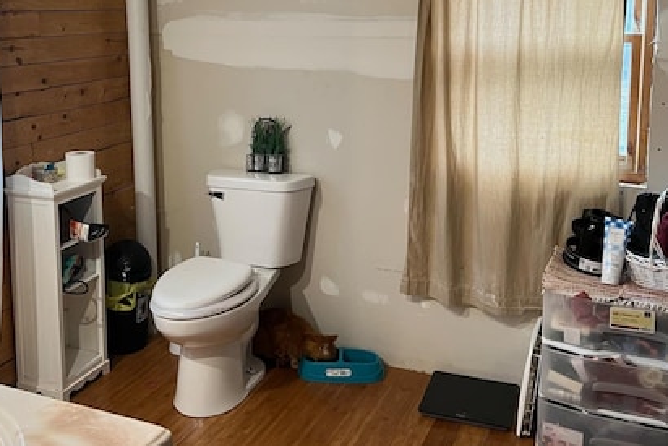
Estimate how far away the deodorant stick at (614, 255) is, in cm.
257.0
